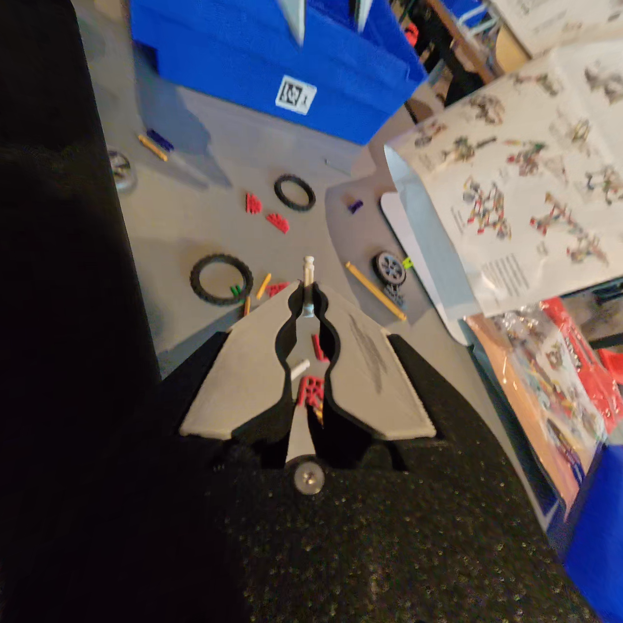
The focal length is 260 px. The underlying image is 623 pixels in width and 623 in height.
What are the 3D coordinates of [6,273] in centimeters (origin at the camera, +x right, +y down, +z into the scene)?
(-15.1, -1.9, 13.0)

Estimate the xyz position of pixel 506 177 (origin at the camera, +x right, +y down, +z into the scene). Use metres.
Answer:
(0.140, -0.096, 0.187)

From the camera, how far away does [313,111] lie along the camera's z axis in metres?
0.314

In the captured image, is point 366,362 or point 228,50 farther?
point 228,50

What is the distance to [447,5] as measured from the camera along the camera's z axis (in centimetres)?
158.9

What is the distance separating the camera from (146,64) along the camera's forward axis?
0.252 meters

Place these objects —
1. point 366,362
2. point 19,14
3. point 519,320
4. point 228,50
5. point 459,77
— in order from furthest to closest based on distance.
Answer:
point 459,77 > point 519,320 > point 228,50 > point 19,14 > point 366,362

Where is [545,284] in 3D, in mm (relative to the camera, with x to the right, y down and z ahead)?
(154, -18, 172)

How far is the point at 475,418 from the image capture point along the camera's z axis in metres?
0.068

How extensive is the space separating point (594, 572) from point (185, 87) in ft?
1.950

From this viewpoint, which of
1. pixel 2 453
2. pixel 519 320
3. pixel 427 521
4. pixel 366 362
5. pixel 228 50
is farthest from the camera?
pixel 519 320

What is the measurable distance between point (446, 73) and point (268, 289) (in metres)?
3.258

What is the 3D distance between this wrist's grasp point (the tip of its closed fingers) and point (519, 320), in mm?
393

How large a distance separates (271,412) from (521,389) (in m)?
0.339

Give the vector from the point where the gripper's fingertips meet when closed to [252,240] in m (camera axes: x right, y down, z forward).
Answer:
(-0.053, -0.049, 0.080)

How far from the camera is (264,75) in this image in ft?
0.870

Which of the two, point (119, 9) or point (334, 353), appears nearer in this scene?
point (334, 353)

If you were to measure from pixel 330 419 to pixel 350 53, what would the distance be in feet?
1.121

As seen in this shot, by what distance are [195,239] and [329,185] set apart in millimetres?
180

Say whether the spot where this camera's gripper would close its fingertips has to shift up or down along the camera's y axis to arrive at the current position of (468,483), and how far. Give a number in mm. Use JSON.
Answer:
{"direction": "down", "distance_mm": 51}

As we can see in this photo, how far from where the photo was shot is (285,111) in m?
0.306

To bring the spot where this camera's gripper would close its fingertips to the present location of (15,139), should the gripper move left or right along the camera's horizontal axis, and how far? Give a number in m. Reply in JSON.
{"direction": "left", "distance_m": 0.174}

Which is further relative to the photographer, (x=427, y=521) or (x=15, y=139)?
(x=15, y=139)

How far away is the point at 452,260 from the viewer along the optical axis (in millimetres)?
245

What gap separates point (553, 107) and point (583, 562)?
397mm

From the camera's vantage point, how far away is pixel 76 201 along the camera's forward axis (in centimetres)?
15.7

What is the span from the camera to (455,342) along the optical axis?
309 mm
